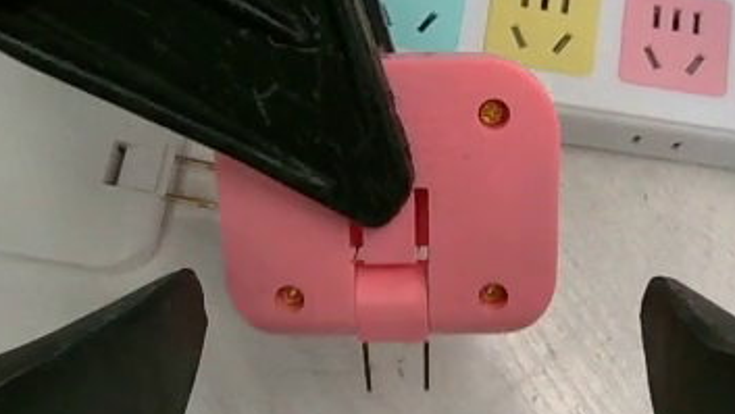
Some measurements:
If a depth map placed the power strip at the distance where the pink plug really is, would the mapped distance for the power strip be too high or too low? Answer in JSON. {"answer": "too low"}
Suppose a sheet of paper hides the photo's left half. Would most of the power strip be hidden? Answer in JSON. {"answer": "no"}
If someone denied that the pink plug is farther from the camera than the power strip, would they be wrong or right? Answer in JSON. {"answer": "right"}
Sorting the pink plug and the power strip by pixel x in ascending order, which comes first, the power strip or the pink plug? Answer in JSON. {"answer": "the pink plug"}
